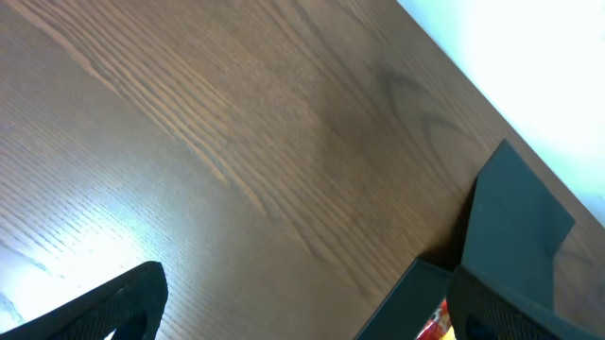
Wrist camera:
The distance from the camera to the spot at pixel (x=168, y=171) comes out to 36.0 centimeters.
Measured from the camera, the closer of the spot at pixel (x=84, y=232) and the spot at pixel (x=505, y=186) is the spot at pixel (x=84, y=232).
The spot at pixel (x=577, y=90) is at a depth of 40.7 centimeters.
